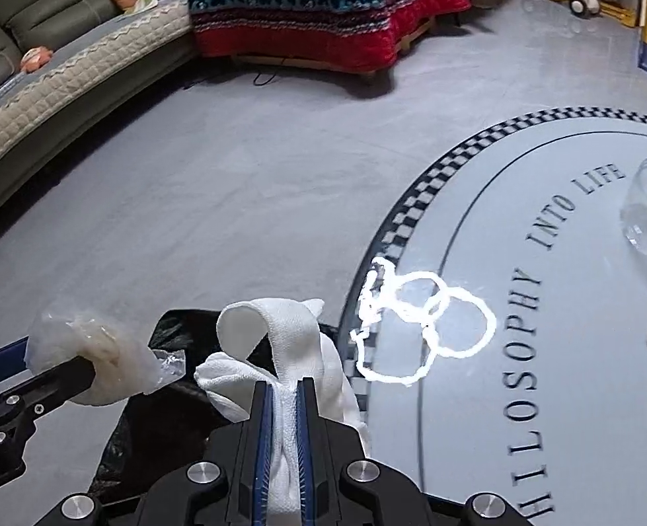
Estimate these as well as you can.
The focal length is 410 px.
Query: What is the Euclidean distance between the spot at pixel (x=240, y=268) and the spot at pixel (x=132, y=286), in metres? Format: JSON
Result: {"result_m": 0.294}
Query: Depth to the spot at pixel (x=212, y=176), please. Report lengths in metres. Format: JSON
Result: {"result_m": 1.166}
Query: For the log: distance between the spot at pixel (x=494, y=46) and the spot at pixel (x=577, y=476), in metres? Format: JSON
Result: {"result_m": 1.856}
